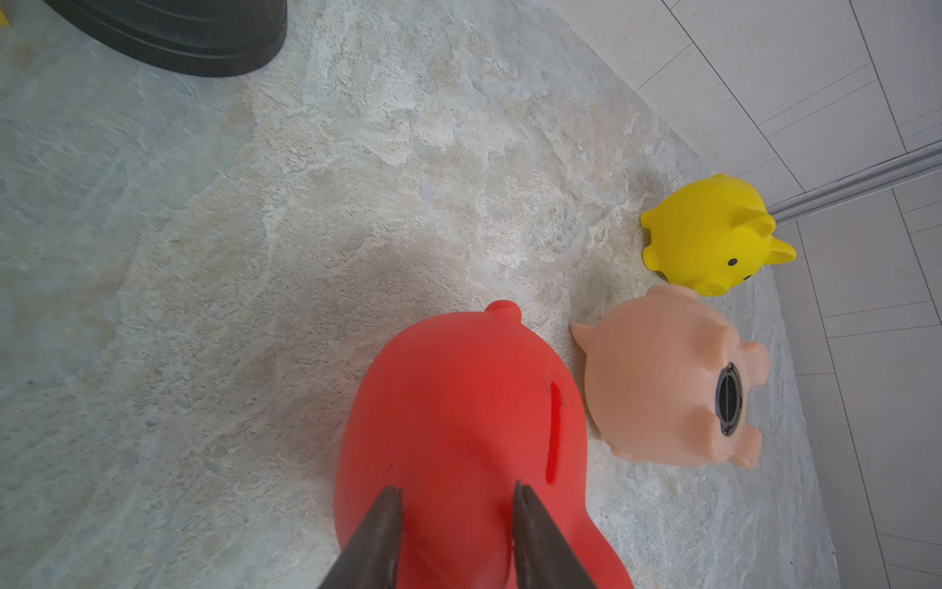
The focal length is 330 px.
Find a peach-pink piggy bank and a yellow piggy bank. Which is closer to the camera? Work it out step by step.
Peach-pink piggy bank: at (672, 366), depth ≈ 19.9 cm
Yellow piggy bank: at (711, 227), depth ≈ 32.2 cm
Depths: 19.9 < 32.2
Closer: peach-pink piggy bank
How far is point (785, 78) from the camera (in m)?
0.463
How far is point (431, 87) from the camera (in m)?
0.249
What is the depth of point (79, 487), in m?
0.115
